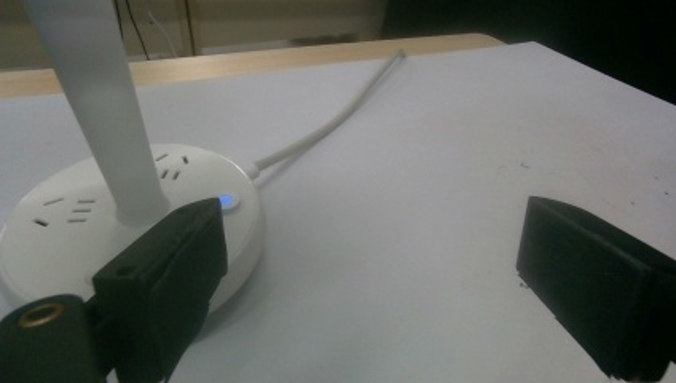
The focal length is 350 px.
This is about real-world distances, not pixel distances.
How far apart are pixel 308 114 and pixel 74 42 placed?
0.693ft

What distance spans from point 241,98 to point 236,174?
14.2 centimetres

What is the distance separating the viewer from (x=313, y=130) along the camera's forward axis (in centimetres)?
29.4

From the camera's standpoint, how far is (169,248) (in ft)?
0.22

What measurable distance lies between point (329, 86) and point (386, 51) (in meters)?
0.19

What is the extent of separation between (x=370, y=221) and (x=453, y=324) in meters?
0.08

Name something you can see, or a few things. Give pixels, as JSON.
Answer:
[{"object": "small blue light", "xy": [227, 198]}]

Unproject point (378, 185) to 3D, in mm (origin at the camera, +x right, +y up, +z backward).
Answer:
(31, 3, -254)

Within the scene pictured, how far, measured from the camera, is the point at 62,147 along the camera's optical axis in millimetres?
242

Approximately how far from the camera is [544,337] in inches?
7.19

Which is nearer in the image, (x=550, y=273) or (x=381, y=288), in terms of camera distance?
(x=550, y=273)

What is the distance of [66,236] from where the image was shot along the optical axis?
15.5 cm

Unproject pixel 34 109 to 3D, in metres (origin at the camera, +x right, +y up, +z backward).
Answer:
(-0.237, 0.064, -0.269)

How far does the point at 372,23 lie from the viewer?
163.8cm

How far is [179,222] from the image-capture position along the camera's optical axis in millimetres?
76

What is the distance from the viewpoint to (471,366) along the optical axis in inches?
6.54

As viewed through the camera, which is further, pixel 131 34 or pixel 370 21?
pixel 370 21
